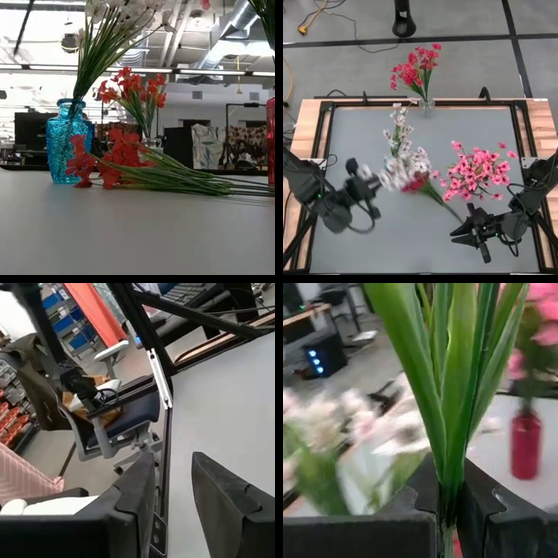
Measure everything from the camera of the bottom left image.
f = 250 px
The camera sees the spot at column 272, row 358 at a depth of 0.5 m.
Between the spot at column 4, row 323 and the spot at column 256, row 479, the one that lies farther from the camera is the spot at column 4, row 323.
Measured from the camera, the spot at column 7, row 392 is 3.6 m away.
Of the pair the spot at column 122, row 422 and the spot at column 70, row 466, the one farther out is the spot at column 70, row 466.
distance from the spot at column 70, row 466 to the spot at column 256, row 479 is roughly 2.1 m
The estimated distance from the spot at column 224, row 515 to the spot at column 4, row 323 is 4.4 m.
